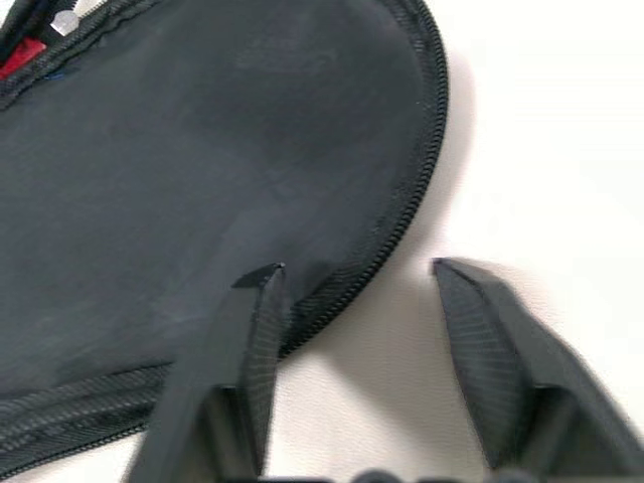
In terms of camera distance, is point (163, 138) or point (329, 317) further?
point (163, 138)

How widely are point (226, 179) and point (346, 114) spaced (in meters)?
0.04

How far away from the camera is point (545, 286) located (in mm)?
101

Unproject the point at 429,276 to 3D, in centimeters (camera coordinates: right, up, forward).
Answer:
(3.0, -0.9, 10.8)

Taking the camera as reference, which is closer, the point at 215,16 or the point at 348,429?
the point at 348,429

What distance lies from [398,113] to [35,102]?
0.15 metres

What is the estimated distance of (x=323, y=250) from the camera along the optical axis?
0.10 metres

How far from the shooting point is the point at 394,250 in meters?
0.11

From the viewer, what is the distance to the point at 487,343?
72 millimetres

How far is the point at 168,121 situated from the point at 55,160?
4.7 centimetres

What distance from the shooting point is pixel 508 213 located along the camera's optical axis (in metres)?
0.11

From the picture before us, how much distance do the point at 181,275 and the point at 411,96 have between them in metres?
0.09

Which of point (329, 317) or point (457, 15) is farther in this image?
point (457, 15)

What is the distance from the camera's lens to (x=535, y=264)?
10.3 cm

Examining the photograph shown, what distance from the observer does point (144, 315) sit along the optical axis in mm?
112

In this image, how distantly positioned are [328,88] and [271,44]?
0.100 ft

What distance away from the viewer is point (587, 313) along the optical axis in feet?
0.32

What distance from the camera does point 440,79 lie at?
120 mm

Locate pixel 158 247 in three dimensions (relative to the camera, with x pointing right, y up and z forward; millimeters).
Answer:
(-48, -1, 120)

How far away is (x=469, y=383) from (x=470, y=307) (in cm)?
1.6

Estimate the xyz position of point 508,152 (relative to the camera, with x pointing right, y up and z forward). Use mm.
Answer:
(56, 26, 115)
